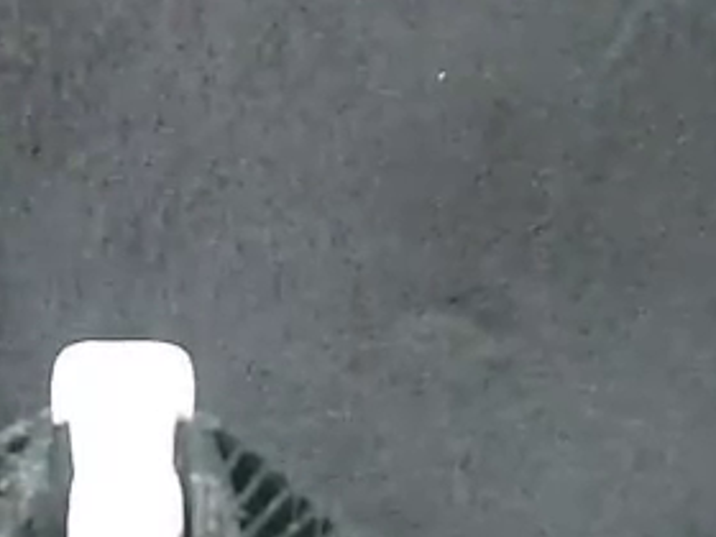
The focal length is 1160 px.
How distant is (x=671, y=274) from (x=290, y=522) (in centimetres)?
11.2

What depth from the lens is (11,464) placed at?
0.115m

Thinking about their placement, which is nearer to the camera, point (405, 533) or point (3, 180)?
point (3, 180)

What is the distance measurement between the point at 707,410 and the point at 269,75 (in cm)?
9.5

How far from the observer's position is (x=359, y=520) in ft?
0.684

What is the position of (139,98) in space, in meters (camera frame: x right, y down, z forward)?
(-0.035, -0.028, 0.187)

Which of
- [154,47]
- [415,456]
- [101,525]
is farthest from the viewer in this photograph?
[415,456]

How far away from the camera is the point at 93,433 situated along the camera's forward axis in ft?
0.407

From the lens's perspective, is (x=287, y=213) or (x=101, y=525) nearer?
(x=101, y=525)

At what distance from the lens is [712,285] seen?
0.676 feet

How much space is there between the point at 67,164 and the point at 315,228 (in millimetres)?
43

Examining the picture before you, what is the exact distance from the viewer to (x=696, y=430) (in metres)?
0.212

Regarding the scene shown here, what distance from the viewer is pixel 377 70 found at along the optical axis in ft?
0.627

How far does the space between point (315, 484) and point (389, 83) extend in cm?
7.1

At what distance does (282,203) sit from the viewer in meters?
0.194

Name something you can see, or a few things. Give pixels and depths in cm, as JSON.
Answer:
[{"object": "narrow white plug", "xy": [126, 512], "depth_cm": 11.8}]

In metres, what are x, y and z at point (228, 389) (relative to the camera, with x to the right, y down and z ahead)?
(-0.022, 0.021, 0.200)

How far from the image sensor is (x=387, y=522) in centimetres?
20.9
